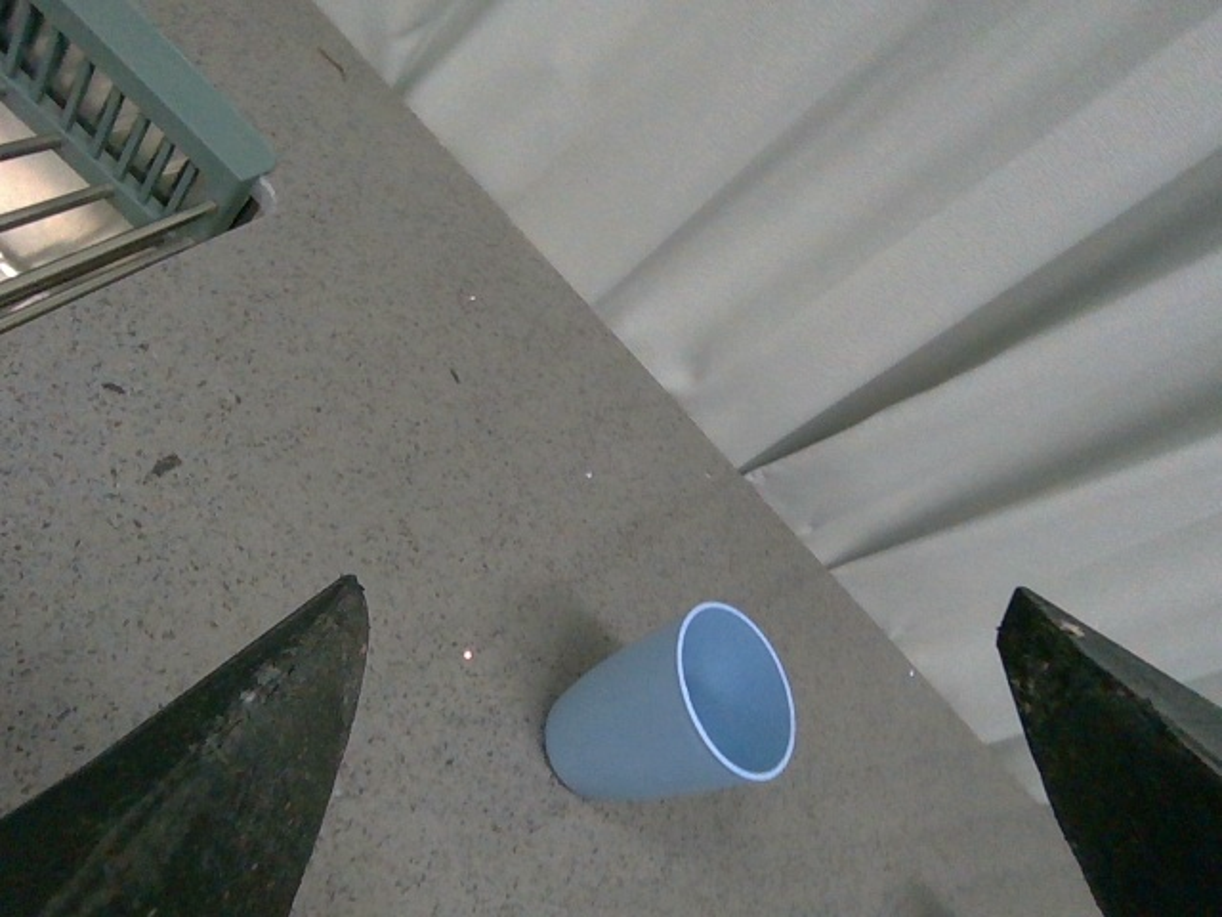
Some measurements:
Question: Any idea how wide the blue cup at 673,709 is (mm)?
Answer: 68 mm, roughly.

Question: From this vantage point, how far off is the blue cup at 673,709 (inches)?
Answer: I'd say 12.1 in.

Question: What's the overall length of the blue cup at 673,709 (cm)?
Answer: Looks like 11.9 cm.

